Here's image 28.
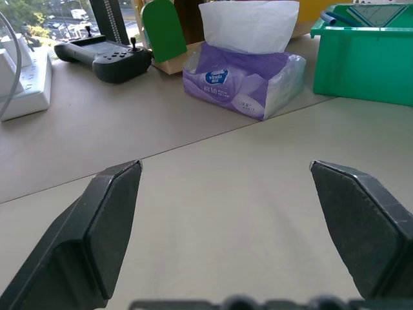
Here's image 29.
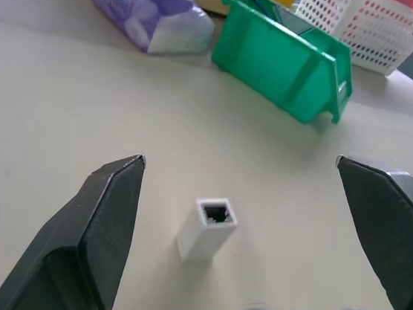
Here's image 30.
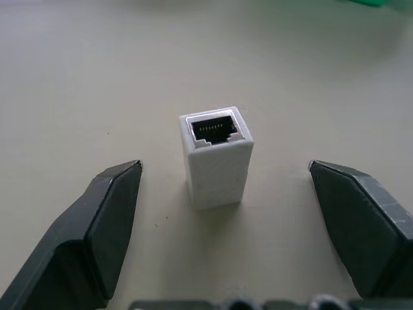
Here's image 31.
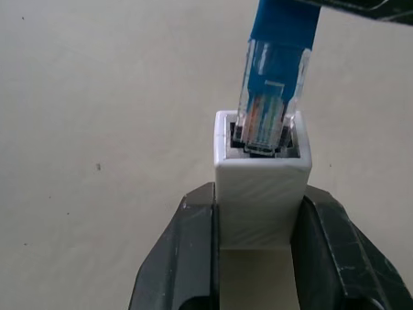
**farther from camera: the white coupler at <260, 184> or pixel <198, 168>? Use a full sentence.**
Between pixel <198, 168> and the white coupler at <260, 184>, the one that lies farther from the camera is pixel <198, 168>.

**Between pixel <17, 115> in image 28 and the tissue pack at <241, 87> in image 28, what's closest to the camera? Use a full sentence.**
In the depth comparison of pixel <17, 115> in image 28 and the tissue pack at <241, 87> in image 28, the closer one is the tissue pack at <241, 87> in image 28.

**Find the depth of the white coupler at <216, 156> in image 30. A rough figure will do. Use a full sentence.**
From the lens, the white coupler at <216, 156> in image 30 is about 3 inches away.

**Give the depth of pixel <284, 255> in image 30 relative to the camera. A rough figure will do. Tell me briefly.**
Pixel <284, 255> in image 30 sits 3 inches from the camera.

